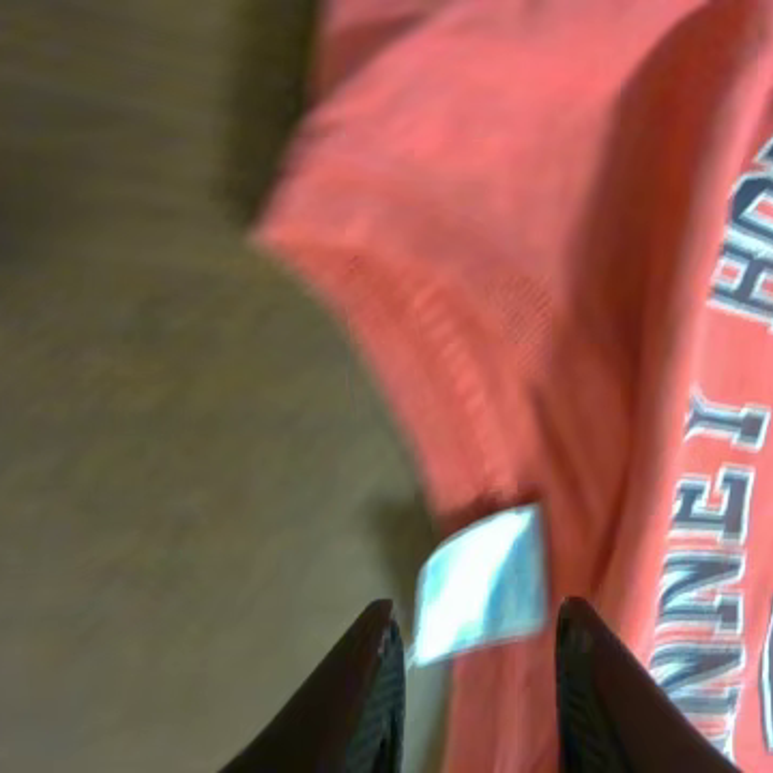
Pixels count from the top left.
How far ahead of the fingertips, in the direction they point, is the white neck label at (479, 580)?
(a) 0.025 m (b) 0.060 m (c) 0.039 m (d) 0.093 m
b
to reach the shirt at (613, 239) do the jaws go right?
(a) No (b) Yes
b
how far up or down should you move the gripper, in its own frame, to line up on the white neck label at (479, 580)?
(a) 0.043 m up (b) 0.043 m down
b
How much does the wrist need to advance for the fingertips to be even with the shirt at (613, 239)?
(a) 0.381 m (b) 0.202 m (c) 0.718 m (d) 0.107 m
d
